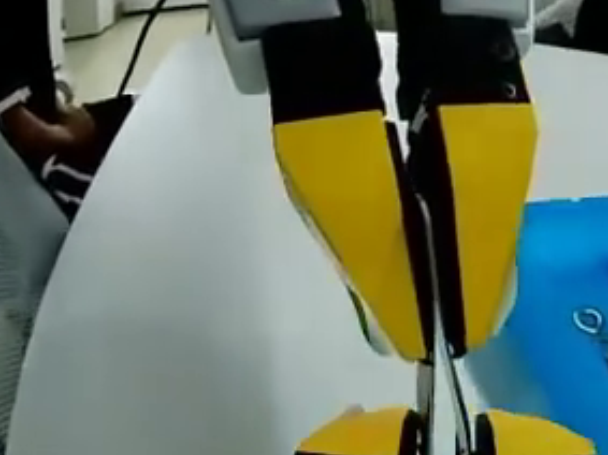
**Question:** How far is point (218, 387) from me, looking through this camera?
a. 21 cm b. 45 cm
**Answer:** a.

**Question:** Along the viewing direction, how far away is point (581, 114)?
a. 210 cm b. 446 cm c. 99 cm d. 46 cm
**Answer:** d.

**Question:** Find the distance between point (344, 241) and the camera.
a. 2 cm b. 4 cm c. 8 cm
**Answer:** c.

